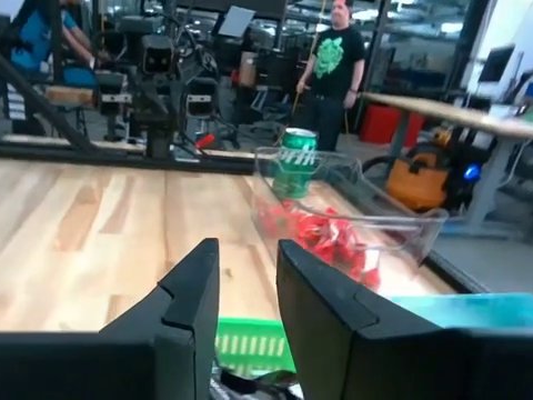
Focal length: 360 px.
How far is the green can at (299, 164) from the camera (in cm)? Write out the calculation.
True size ≈ 6.5 cm
Endpoints: (278, 160), (314, 168)
Size in pixels = √((314 - 278)² + (168 - 160)²) = 37 px
Distance from the camera = focal length × true size / size in pixels = 360 × 6.5 / 37 = 63.2 cm
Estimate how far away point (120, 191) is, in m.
0.613
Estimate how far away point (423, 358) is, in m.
0.043
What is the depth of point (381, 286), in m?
0.422
